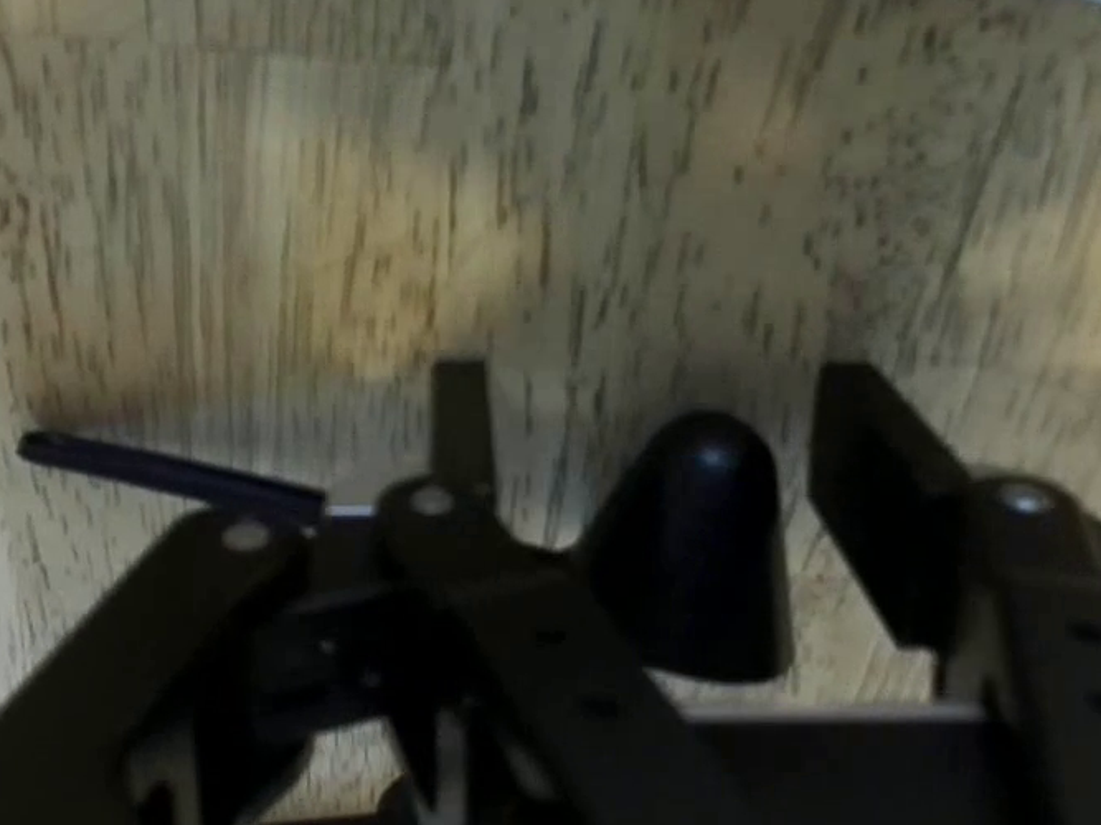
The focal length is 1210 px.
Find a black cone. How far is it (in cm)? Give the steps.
Position in the image: (675, 558)
Opposite edges: (666, 427), (687, 675)
Size in the image = √((687 − 666)² + (675 − 427)²) = 249 px
True size ≈ 3.3 cm
Distance = focal length × true size / size in the image = 1210 × 3.3 / 249 = 16.0 cm
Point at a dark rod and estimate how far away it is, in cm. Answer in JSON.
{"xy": [147, 467], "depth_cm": 17.6}
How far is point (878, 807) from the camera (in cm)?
8.6
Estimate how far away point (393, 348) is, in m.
0.167
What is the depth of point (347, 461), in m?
0.179
